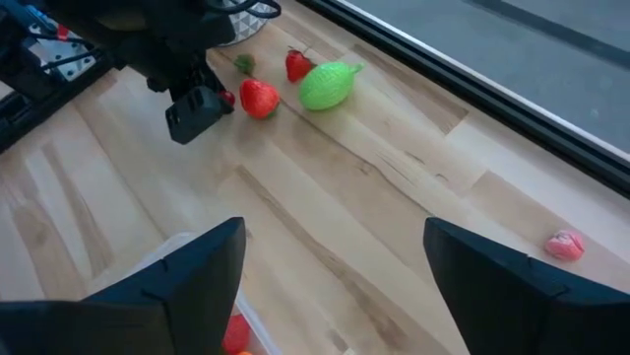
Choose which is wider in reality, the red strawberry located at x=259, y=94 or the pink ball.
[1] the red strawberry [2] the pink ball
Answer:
[1]
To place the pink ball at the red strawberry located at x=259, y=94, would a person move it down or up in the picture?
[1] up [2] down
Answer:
[1]
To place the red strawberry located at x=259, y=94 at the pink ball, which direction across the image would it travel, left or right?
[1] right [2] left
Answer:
[1]
